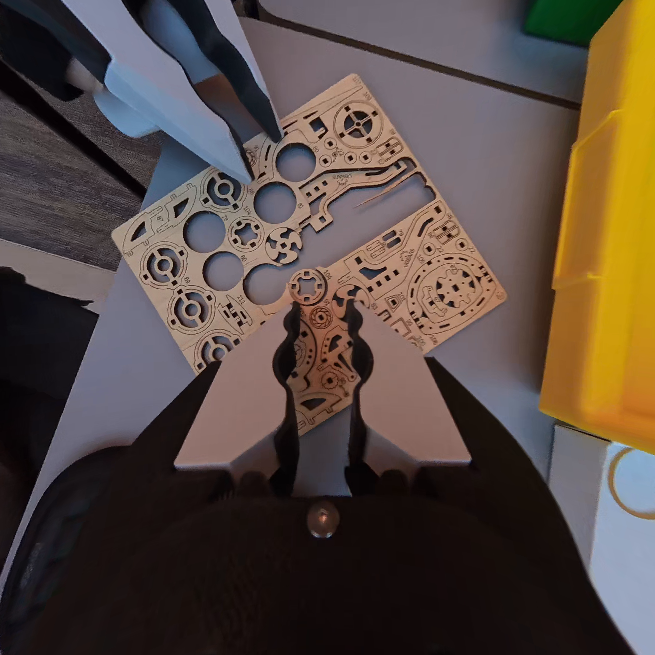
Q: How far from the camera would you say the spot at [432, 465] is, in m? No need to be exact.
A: 0.06 m
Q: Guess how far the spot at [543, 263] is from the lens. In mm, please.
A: 167 mm
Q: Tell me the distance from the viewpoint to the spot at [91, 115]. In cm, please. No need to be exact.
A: 94 cm
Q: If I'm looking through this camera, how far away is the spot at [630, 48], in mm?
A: 123 mm
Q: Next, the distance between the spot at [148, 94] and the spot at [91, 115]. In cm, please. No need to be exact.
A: 128 cm
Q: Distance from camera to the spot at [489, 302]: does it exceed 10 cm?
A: yes
